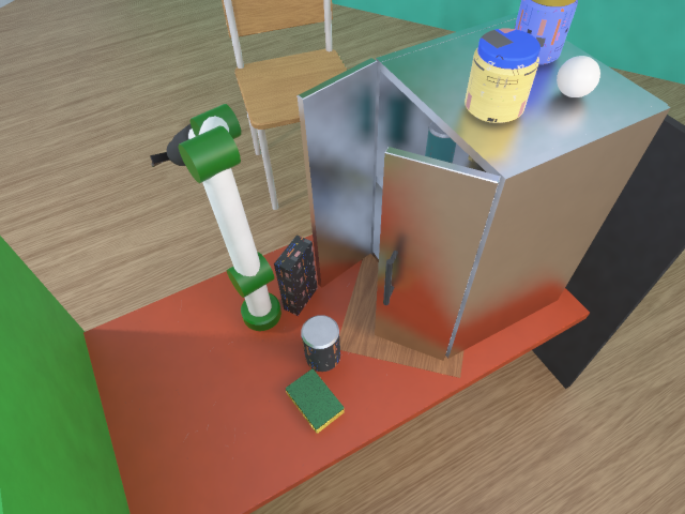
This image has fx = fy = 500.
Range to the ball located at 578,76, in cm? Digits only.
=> 69.5
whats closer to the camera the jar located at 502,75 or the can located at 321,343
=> jar
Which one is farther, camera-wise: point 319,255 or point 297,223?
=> point 297,223
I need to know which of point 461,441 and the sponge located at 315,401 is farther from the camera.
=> point 461,441
